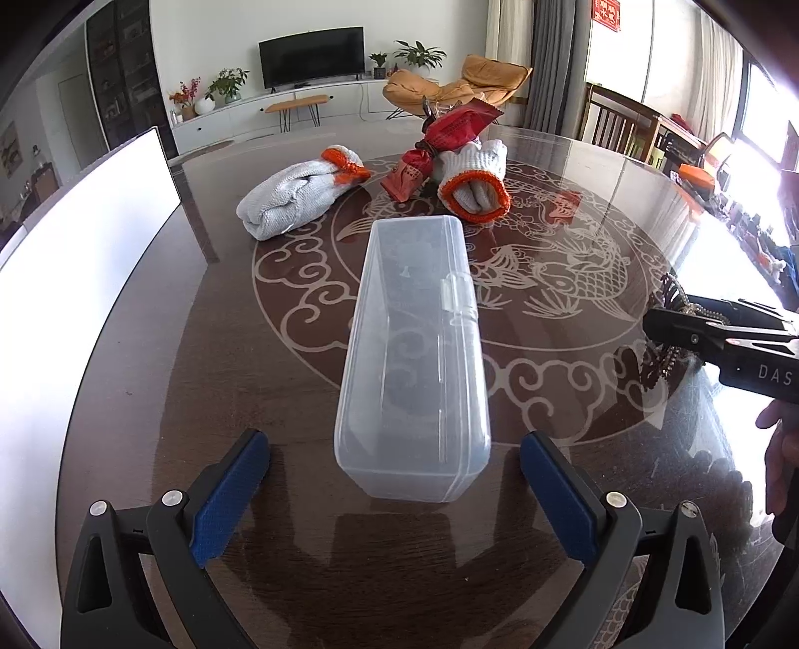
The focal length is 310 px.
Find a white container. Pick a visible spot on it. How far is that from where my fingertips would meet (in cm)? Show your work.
Where the fingertips would meet: at (390, 426), depth ≈ 13.1 cm
White container: at (412, 420), depth ≈ 6.4 cm
Ahead = object depth − fingertip depth = 6.4 − 13.1 = -6.7 cm
Right of the fingertips ≈ 0.5 cm
Down from the fingertips ≈ -1.9 cm
Straight-line distance = √(ahead² + right² + down²) = √((-6.7)² + 0.5² + (-1.9)²) = 7.0 cm
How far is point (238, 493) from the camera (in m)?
0.08
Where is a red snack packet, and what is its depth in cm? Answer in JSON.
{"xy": [464, 123], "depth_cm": 19.1}
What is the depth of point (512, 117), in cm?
196.4
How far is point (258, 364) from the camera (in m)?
0.14
